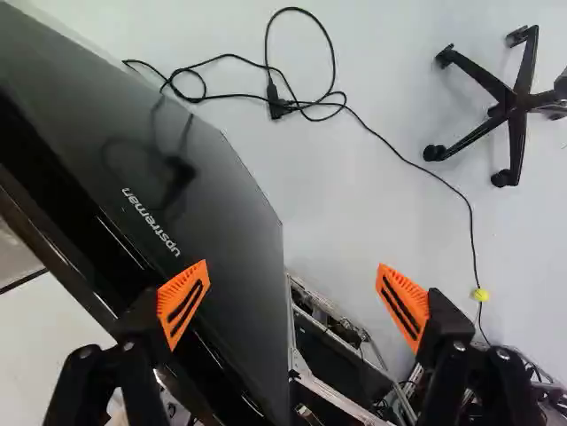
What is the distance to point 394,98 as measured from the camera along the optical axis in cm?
87.2

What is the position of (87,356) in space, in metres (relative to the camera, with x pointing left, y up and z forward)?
(0.097, -0.064, 0.097)

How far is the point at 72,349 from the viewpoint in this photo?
995 mm

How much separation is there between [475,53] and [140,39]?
4.371 ft

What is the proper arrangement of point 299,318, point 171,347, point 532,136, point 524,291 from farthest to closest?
1. point 524,291
2. point 532,136
3. point 299,318
4. point 171,347

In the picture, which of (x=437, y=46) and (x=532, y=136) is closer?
(x=437, y=46)

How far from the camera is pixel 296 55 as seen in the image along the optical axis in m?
0.813

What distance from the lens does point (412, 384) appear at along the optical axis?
113.9 centimetres

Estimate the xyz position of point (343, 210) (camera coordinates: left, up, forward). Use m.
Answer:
(-0.238, 0.048, 0.966)

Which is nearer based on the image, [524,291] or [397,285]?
[397,285]

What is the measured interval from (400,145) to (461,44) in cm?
46.1

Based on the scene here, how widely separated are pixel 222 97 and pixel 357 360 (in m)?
1.109

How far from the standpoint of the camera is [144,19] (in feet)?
2.453

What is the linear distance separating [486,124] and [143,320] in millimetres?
1148

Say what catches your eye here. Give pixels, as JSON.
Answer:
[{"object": "black cable", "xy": [275, 106]}]

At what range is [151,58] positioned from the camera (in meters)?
0.779

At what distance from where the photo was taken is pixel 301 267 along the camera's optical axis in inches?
39.79

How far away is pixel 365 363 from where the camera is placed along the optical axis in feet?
2.466
